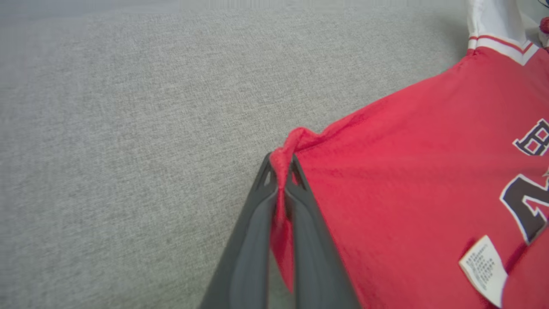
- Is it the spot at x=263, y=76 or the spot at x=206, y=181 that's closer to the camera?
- The spot at x=206, y=181.
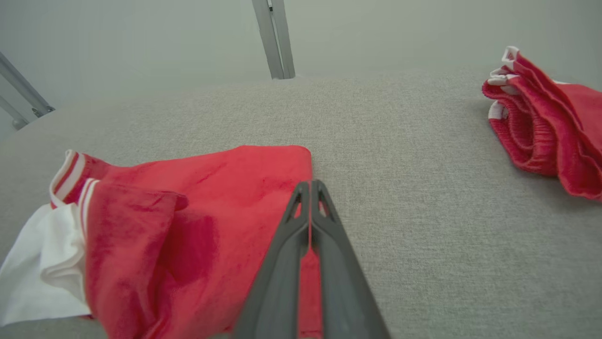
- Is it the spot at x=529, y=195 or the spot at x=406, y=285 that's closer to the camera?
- The spot at x=406, y=285.
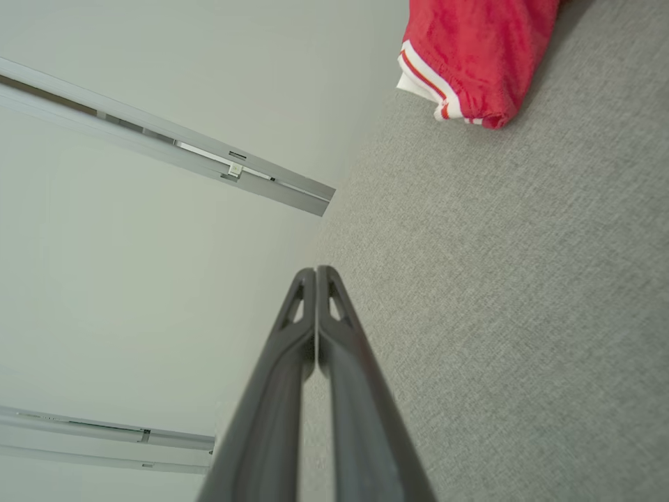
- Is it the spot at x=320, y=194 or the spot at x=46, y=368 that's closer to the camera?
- The spot at x=320, y=194.
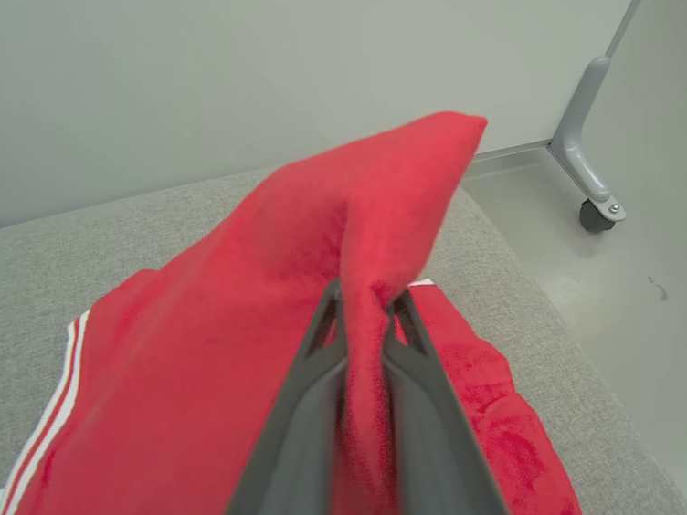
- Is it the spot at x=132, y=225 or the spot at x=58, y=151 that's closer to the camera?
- The spot at x=132, y=225.
